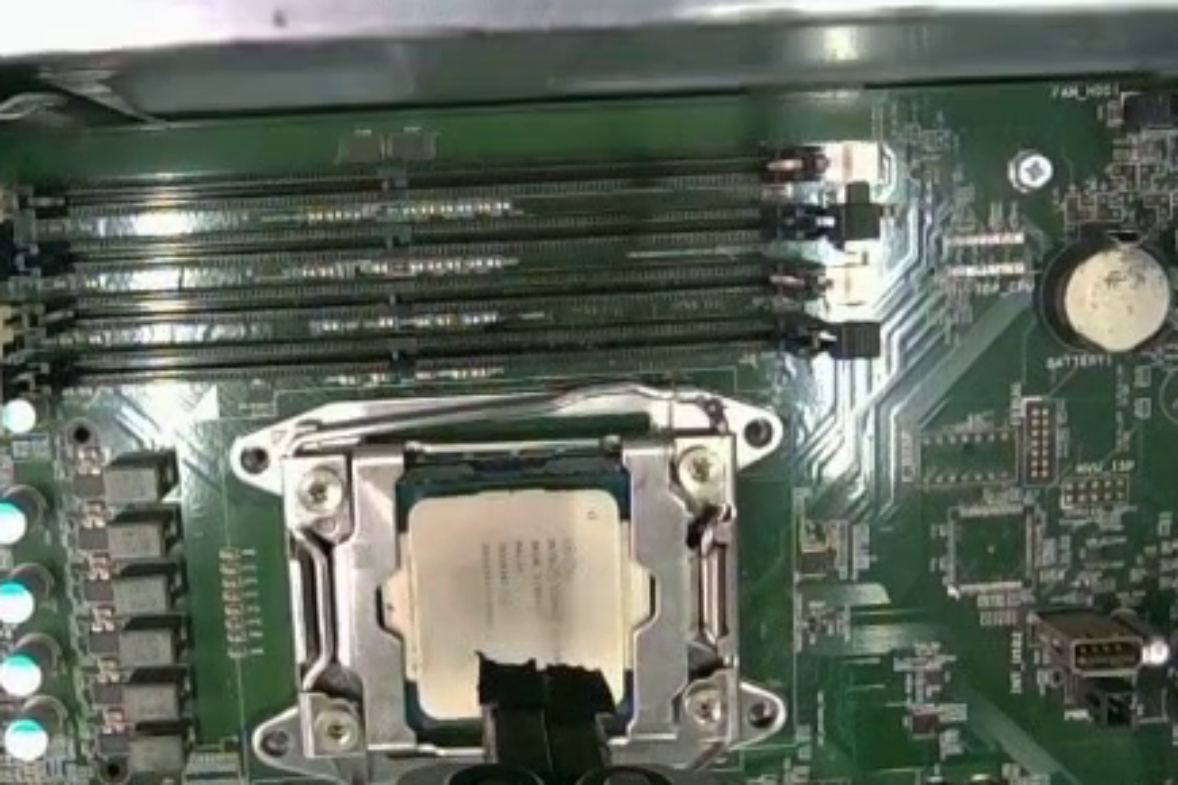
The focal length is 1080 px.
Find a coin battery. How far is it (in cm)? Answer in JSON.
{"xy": [1106, 290], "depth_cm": 19.7}
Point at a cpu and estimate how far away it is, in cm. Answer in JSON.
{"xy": [507, 572], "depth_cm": 19.8}
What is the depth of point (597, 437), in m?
0.201
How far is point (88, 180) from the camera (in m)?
0.195
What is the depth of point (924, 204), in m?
0.200
